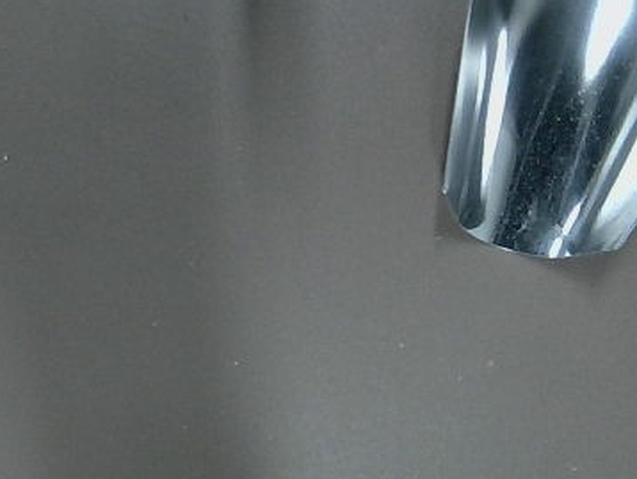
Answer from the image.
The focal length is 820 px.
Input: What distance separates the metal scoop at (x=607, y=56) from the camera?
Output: 11.9 inches
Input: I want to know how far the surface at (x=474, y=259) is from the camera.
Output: 12.8 inches
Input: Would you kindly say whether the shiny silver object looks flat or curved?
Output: Curved
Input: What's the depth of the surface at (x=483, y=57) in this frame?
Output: 12.0 inches
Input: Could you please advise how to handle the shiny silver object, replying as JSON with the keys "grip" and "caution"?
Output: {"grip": "hold it gently but securely, as the smooth surface may be slippery", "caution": "take care around the thin edge and avoid scratching the surface"}
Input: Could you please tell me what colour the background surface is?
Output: Dark grey
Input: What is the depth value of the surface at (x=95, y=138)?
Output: 12.7 inches
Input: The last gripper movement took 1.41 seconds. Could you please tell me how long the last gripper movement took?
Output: 1.41 seconds
